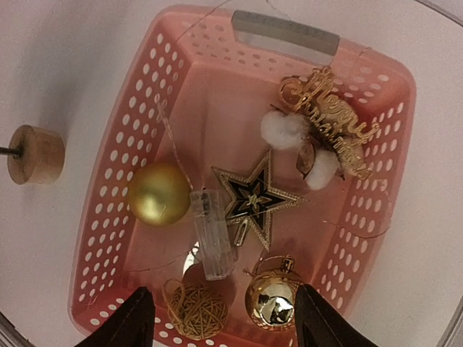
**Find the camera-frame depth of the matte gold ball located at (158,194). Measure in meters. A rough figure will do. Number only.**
0.20

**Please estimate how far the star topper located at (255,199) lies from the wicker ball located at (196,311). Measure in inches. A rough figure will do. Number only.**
4

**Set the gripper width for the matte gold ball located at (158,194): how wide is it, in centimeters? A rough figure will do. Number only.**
6

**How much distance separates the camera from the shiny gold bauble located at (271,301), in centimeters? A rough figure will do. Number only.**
19

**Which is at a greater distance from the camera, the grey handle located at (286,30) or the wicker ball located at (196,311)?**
wicker ball

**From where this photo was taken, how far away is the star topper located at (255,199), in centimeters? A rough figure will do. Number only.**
23

